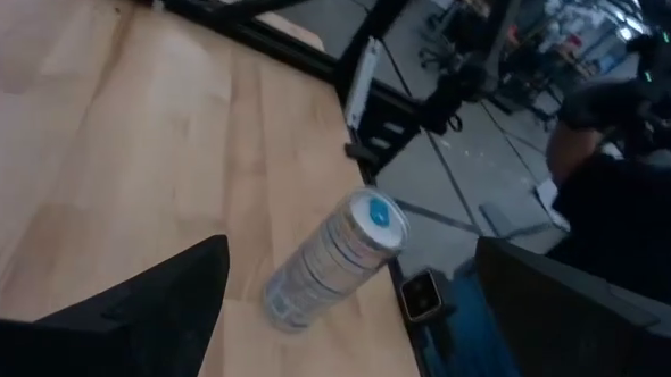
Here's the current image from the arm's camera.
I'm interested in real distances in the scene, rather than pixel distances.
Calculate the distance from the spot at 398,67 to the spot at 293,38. I'd say 312.1 centimetres.
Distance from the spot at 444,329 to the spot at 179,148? approx 32.2 centimetres
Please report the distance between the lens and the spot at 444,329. Maybe 36.2 centimetres.
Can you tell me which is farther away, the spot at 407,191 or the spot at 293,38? My answer is the spot at 407,191.
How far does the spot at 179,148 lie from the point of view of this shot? 37.1 centimetres, roughly.
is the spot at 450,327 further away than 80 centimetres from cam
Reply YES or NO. NO
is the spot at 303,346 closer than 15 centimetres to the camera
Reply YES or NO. NO
